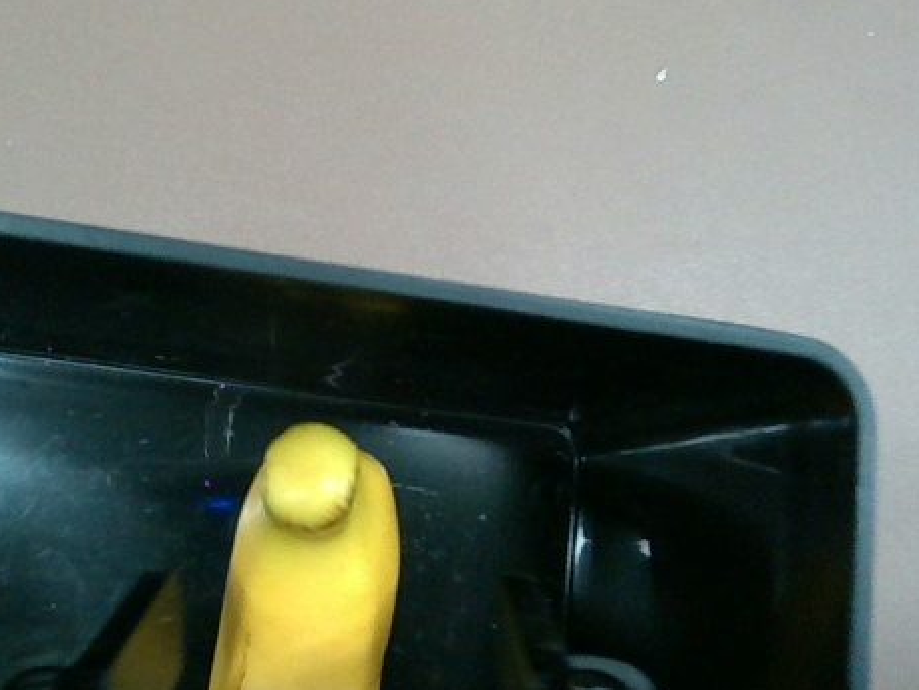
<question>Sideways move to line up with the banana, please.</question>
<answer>left 0.4 cm</answer>
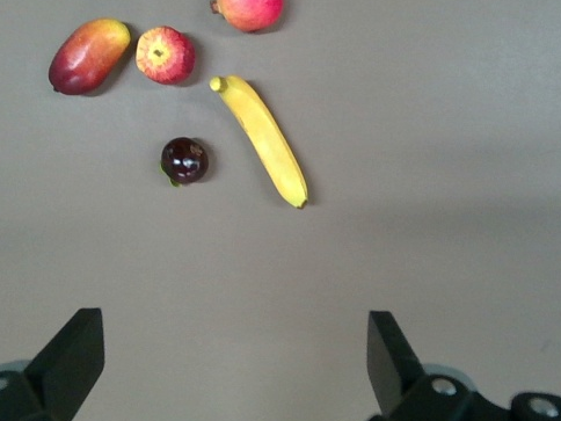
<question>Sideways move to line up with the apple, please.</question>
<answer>left 10.7 cm</answer>
